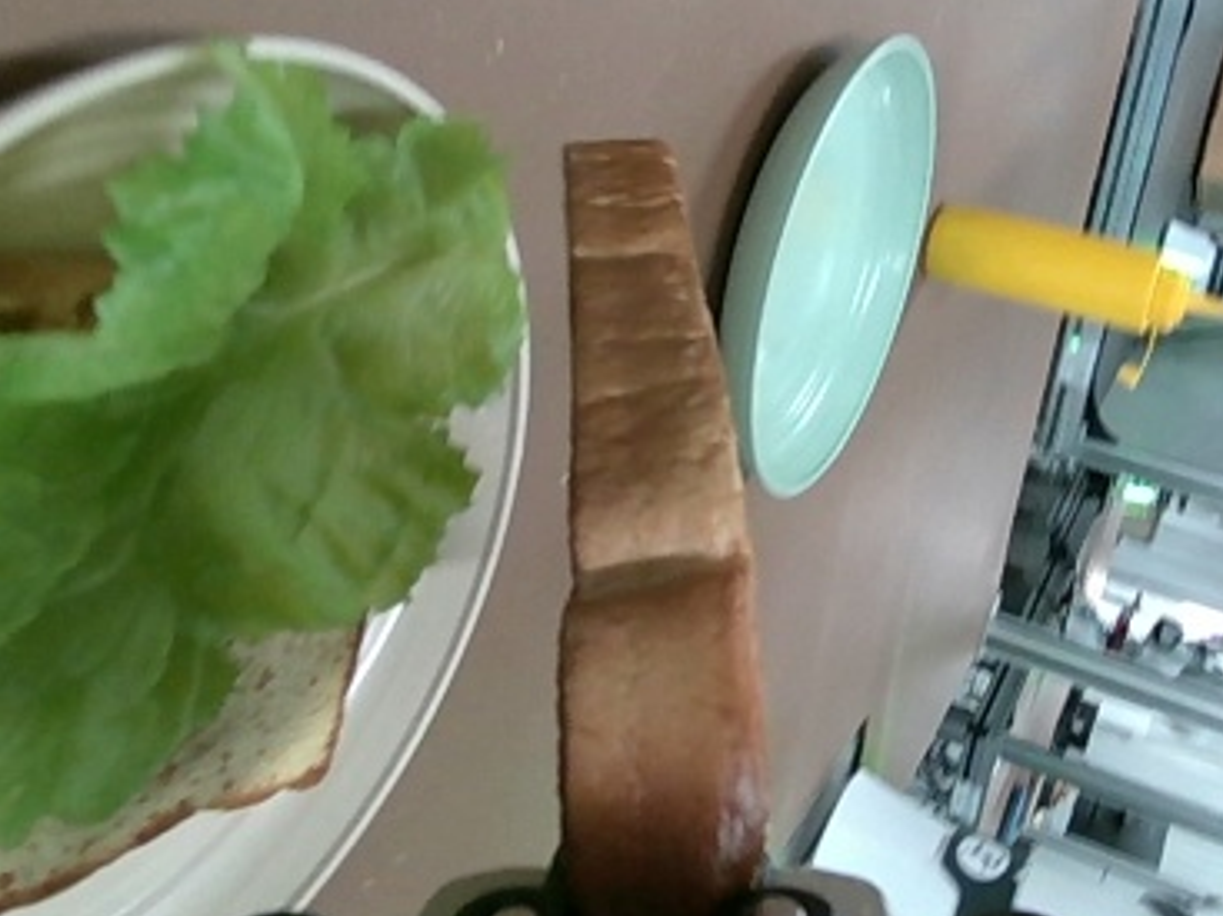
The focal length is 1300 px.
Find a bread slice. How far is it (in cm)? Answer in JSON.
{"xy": [658, 647], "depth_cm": 12.5}
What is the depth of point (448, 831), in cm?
41.9
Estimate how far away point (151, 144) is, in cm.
21.7
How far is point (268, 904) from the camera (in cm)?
29.1
